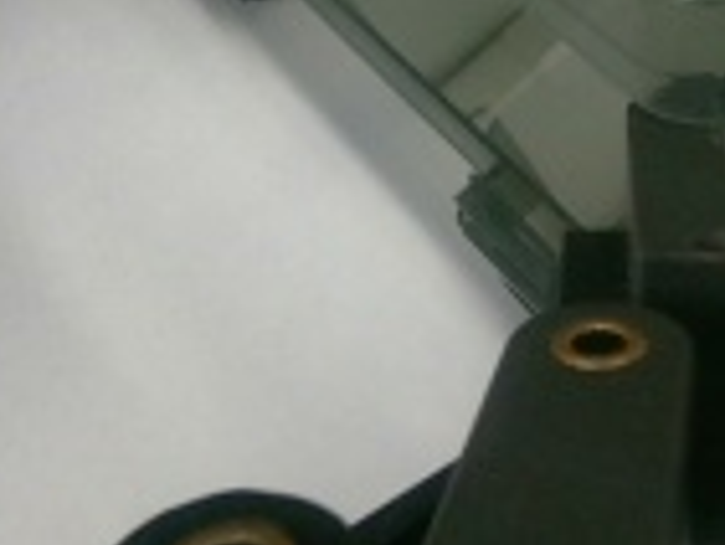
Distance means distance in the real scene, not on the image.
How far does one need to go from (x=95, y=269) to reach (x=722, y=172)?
0.16 metres

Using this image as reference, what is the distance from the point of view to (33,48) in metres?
0.27

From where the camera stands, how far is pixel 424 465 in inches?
6.91

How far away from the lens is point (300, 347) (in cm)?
19.6

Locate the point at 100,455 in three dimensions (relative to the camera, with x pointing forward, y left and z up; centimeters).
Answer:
(20.7, 4.2, -3.0)

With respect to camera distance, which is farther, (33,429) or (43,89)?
(43,89)

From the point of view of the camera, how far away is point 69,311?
0.23 m

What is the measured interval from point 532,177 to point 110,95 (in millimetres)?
138

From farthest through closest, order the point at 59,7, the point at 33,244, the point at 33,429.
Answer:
the point at 59,7
the point at 33,244
the point at 33,429

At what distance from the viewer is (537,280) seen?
137 millimetres

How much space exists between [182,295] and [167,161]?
0.03 metres

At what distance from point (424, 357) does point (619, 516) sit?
12.4 centimetres

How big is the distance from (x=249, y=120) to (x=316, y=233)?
3.3 centimetres

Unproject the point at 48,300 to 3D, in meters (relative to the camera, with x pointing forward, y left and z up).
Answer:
(0.229, 0.056, -0.005)

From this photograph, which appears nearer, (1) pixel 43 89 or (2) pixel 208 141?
(2) pixel 208 141

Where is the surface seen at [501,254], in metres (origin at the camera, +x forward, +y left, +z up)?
(0.142, -0.018, 0.002)

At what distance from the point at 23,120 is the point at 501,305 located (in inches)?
4.86

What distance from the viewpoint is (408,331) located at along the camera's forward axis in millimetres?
187

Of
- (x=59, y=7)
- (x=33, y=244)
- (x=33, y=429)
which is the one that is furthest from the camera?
(x=59, y=7)

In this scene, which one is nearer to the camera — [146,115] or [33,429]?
[33,429]

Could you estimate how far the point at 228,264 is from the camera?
21.1 cm

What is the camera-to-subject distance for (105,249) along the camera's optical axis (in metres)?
0.23

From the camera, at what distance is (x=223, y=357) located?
0.20m
